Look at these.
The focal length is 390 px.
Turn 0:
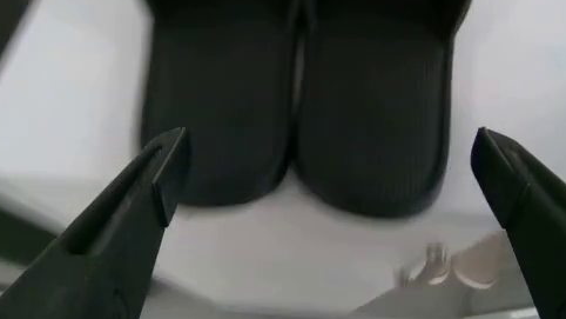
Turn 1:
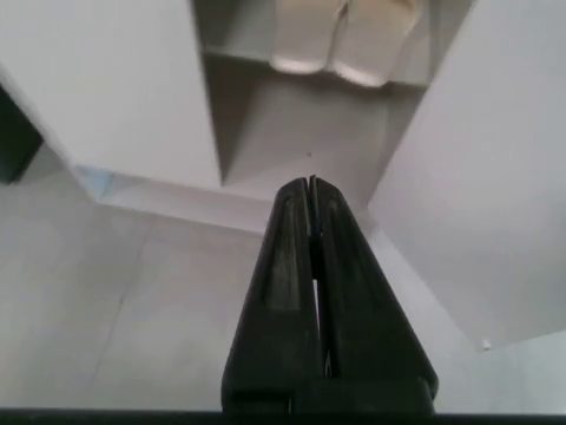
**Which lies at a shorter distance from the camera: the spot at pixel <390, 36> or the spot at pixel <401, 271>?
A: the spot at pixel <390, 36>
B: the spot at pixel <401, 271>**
A: the spot at pixel <390, 36>

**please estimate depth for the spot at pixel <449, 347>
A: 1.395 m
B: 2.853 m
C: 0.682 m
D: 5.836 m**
C: 0.682 m

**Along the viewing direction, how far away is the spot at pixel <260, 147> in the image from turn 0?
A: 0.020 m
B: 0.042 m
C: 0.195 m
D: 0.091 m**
C: 0.195 m

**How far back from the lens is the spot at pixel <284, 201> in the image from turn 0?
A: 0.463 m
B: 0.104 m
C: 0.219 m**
C: 0.219 m

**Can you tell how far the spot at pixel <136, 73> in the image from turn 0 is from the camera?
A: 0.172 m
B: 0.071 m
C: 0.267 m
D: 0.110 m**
C: 0.267 m

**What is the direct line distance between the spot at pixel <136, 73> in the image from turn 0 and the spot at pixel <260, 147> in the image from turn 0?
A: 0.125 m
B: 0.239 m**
A: 0.125 m

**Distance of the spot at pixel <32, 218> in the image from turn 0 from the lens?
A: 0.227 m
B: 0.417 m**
A: 0.227 m

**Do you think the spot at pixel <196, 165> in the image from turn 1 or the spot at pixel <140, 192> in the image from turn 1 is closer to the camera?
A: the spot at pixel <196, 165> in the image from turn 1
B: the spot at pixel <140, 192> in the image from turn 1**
A: the spot at pixel <196, 165> in the image from turn 1

